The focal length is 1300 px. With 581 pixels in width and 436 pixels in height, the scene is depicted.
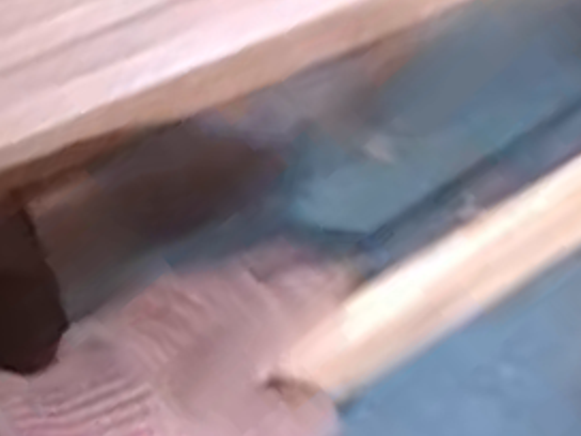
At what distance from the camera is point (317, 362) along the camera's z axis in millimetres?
528

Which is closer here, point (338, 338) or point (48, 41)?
point (338, 338)

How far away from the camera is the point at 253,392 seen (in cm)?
49.6

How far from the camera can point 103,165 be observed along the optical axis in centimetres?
69.4

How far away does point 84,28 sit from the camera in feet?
2.098

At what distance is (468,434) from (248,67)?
0.674 ft

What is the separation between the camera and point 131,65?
0.631m

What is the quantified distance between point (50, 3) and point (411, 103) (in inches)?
7.26

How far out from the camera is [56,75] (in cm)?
63.4

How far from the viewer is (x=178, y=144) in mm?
695

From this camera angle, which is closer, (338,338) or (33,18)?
(338,338)

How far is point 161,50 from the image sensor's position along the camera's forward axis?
2.071 feet

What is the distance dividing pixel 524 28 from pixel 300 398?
246 millimetres

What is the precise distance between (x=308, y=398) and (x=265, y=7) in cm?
20.7

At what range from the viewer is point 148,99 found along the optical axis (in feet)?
2.065

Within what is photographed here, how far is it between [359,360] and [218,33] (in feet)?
0.588

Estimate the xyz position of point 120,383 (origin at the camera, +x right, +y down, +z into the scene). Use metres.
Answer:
(-0.060, 0.058, 0.478)

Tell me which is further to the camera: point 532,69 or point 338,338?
point 532,69

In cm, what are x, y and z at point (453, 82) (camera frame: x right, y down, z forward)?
(8.2, -6.8, 65.1)

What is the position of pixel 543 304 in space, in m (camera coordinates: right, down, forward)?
(0.118, 0.041, 0.606)

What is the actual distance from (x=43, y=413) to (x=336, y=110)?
0.805ft
